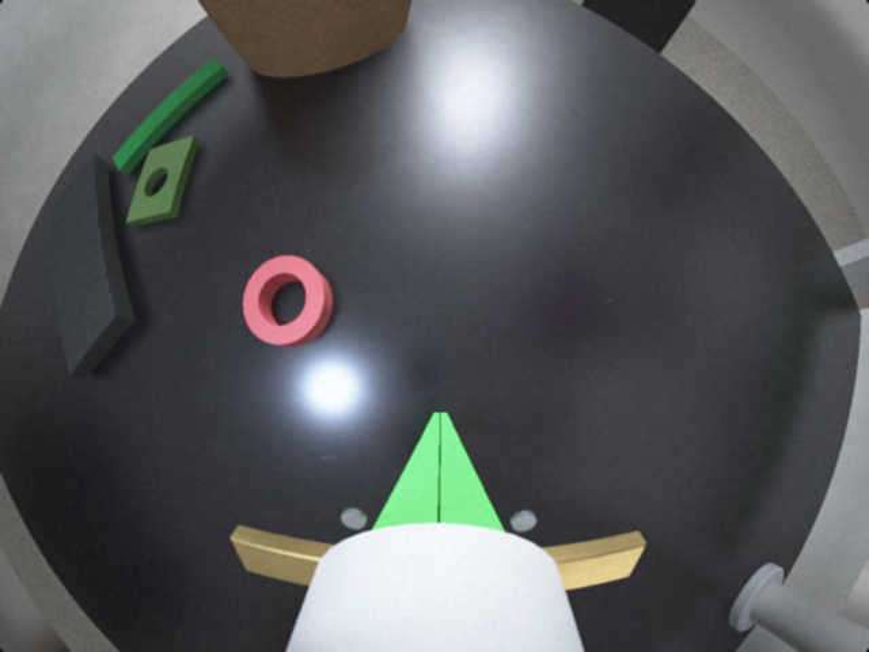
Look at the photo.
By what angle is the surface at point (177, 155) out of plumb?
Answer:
Approximately 90 deg.
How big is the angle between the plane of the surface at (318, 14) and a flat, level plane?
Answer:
Approximately 83 deg.
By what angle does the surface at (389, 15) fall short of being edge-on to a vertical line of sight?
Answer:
Approximately 9 deg.
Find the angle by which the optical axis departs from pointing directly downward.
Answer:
Approximately 8 deg.
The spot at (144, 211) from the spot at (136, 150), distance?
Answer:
Approximately 8.8 cm.
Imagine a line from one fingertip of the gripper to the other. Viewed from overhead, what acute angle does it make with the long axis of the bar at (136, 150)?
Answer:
Approximately 50 deg.
